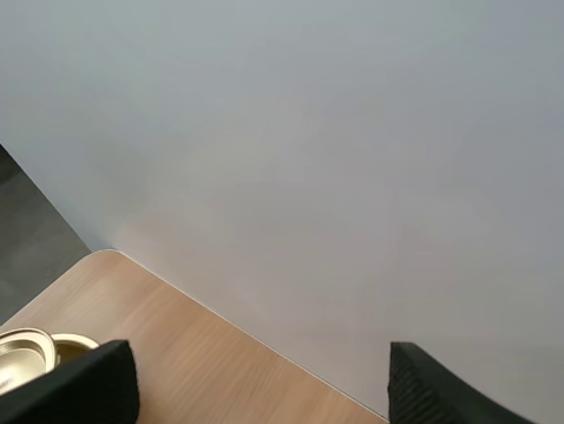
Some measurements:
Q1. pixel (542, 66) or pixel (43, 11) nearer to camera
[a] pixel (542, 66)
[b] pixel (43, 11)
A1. [a] pixel (542, 66)

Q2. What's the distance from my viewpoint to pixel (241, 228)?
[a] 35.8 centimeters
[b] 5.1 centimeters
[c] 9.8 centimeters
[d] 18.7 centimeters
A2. [a] 35.8 centimeters

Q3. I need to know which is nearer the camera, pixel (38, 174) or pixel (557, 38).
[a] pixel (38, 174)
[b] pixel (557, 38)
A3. [b] pixel (557, 38)

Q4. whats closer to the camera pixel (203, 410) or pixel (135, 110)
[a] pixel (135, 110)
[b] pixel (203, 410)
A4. [a] pixel (135, 110)

